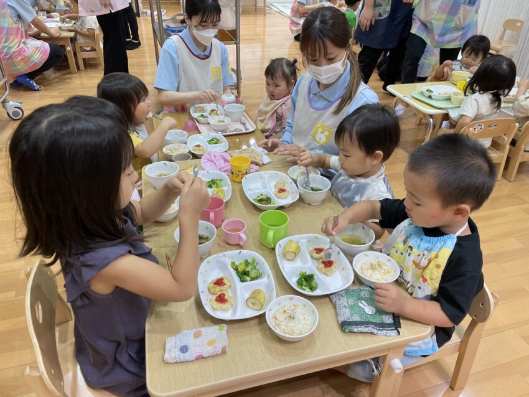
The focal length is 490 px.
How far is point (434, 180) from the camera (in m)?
1.216
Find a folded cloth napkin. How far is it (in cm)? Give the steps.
Position in the image: (360, 315)
Edges: (331, 295), (399, 333)
Span in the image = sqrt((399 - 331)**2 + (333 - 295)**2) = 78 px
Physical span ~ 18.6 cm
Distance from the camera = focal length * physical span / span in the image = 490 * 18.6 / 78 = 116.8 cm
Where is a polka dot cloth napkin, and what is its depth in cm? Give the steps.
Position in the image: (196, 344)
Edges: (165, 353), (227, 335)
Span in the image = sqrt((227 - 165)**2 + (353 - 335)**2) = 65 px
Physical span ~ 14.3 cm
Distance from the camera = focal length * physical span / span in the image = 490 * 14.3 / 65 = 107.8 cm
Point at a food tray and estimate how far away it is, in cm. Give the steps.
Position in the image: (236, 286)
Edges: (198, 271), (275, 297)
Span in the image = sqrt((275 - 198)**2 + (297 - 271)**2) = 81 px
Physical span ~ 20.7 cm
Distance from the camera = focal length * physical span / span in the image = 490 * 20.7 / 81 = 125.2 cm
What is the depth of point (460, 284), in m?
1.200
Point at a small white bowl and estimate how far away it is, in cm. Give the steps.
Position in the image: (288, 301)
Edges: (266, 309), (318, 320)
Span in the image = sqrt((318 - 266)**2 + (320 - 309)**2) = 53 px
Physical span ~ 12.6 cm
Distance from the camera = focal length * physical span / span in the image = 490 * 12.6 / 53 = 116.5 cm
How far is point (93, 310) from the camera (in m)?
1.160
